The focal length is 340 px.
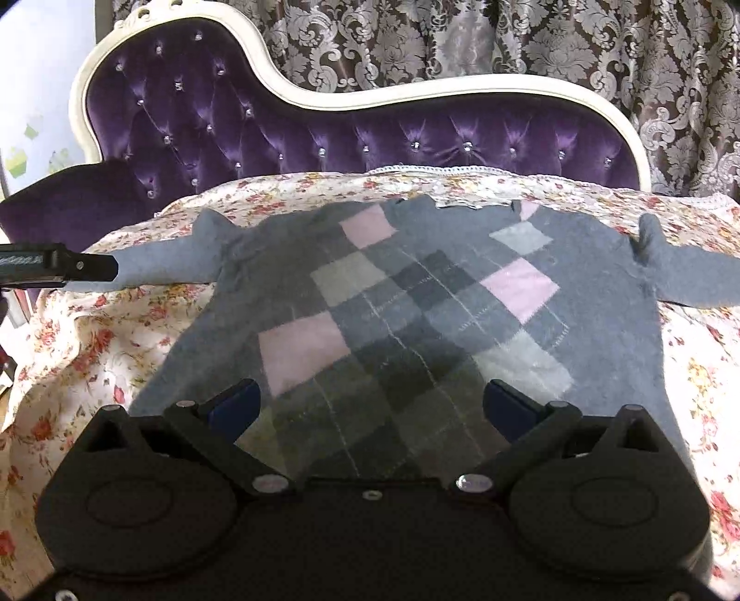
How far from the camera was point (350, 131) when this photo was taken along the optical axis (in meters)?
0.612

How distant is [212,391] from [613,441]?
19.8cm

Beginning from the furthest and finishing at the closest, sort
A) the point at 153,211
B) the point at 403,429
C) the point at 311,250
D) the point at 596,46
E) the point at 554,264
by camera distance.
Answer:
the point at 153,211 → the point at 596,46 → the point at 311,250 → the point at 554,264 → the point at 403,429

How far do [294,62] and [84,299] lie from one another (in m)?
0.600

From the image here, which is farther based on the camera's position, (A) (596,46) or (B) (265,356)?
(A) (596,46)

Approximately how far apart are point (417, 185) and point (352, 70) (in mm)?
331

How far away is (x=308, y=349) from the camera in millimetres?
220

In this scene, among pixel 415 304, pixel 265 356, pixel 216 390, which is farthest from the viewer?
pixel 415 304

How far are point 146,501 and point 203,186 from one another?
29.84 inches

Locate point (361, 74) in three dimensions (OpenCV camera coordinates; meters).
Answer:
(-0.027, -0.478, 0.604)

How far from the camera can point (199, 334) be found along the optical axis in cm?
24.0

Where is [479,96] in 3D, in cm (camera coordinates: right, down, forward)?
(19.2, -37.8, 52.8)

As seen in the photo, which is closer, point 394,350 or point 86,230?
point 394,350

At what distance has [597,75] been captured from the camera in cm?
45.5

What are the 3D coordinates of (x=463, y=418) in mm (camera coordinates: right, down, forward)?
(45, 58, 164)

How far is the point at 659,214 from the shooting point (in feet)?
1.303

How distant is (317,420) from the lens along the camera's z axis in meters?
0.171

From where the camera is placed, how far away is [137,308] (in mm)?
284

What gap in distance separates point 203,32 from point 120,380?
2.464 ft

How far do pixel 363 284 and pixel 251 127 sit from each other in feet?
1.801

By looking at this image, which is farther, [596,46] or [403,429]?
[596,46]

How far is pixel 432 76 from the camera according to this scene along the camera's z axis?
55.3cm

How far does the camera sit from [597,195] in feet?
1.474
